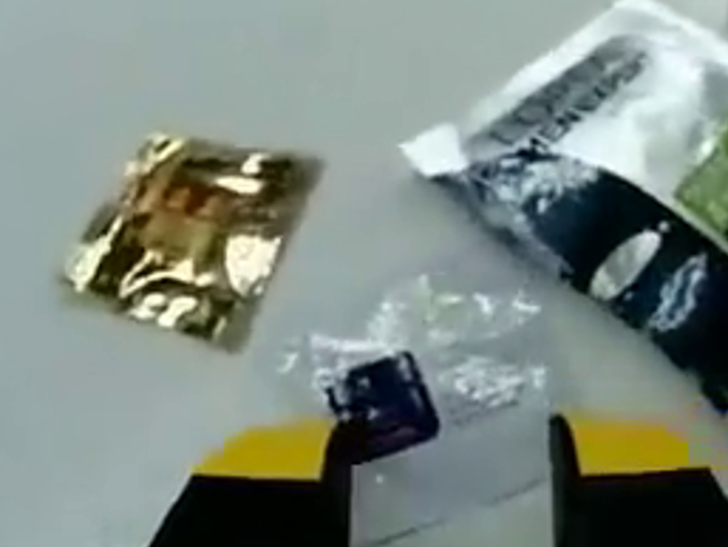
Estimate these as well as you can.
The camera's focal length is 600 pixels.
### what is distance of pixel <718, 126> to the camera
6.0 inches

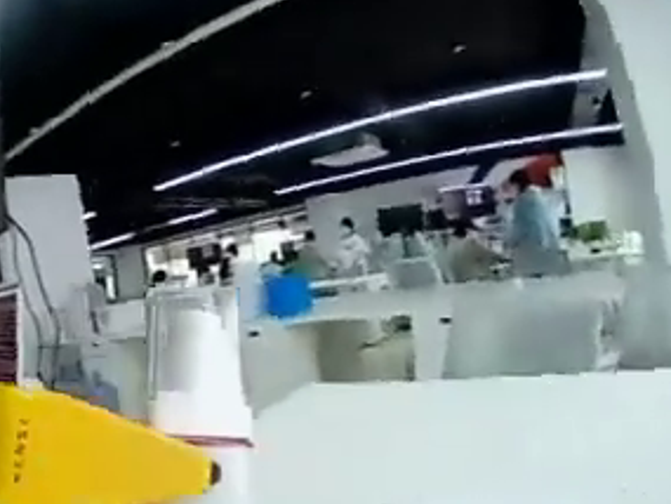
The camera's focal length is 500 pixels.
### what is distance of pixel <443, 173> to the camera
235.0 inches

